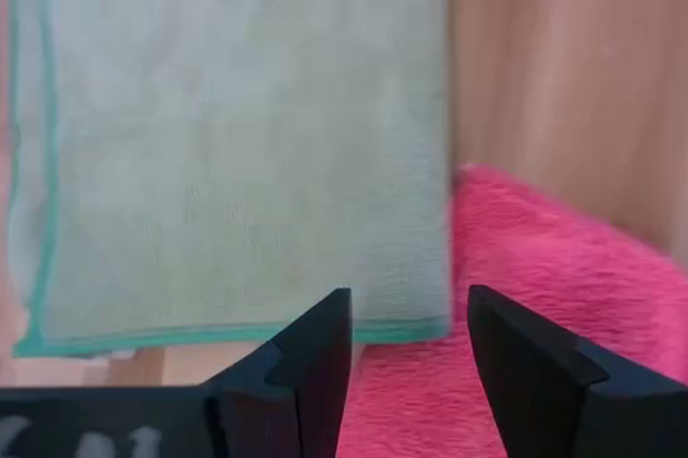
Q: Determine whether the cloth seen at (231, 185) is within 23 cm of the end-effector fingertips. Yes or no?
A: yes
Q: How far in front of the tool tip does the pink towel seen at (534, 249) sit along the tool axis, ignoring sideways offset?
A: 0.8 in
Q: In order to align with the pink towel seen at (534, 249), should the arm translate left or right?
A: right
